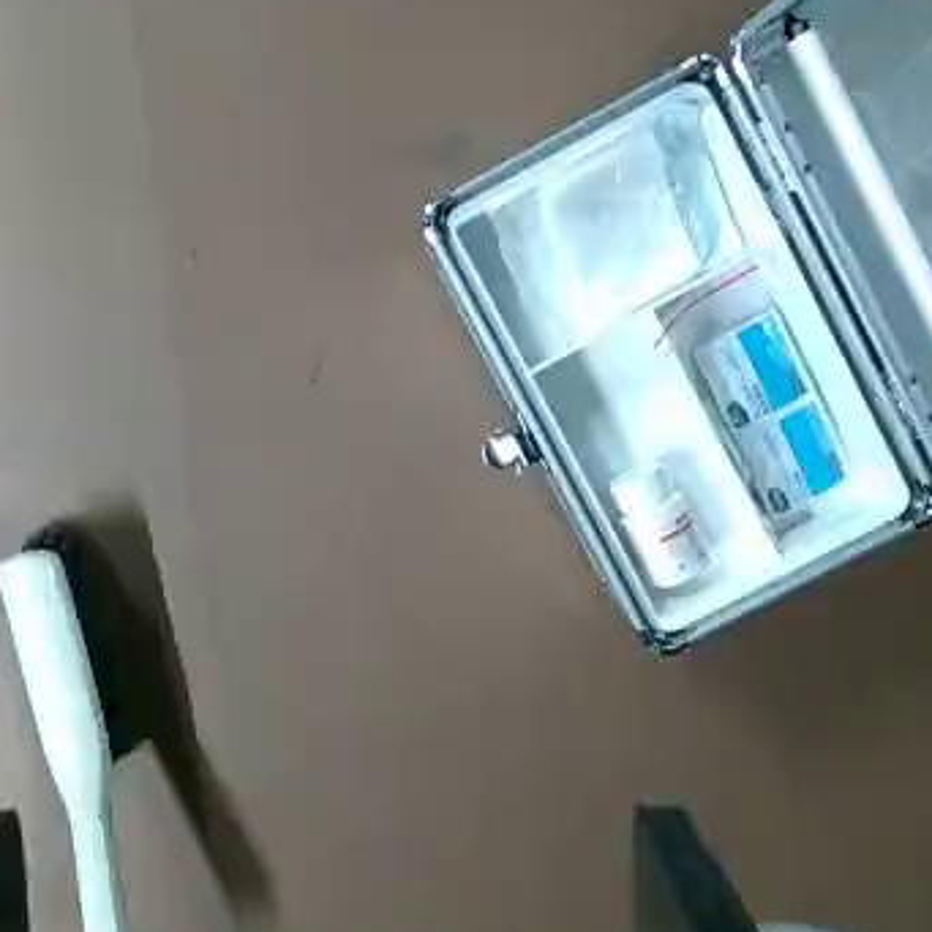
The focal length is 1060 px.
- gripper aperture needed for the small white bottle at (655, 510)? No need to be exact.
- approx. 3 cm
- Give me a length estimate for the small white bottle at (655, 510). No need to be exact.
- approx. 6 cm
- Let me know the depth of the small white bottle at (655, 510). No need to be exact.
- approx. 53 cm
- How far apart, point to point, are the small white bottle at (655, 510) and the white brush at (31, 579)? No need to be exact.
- approx. 35 cm
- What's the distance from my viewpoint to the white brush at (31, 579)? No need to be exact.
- approx. 60 cm
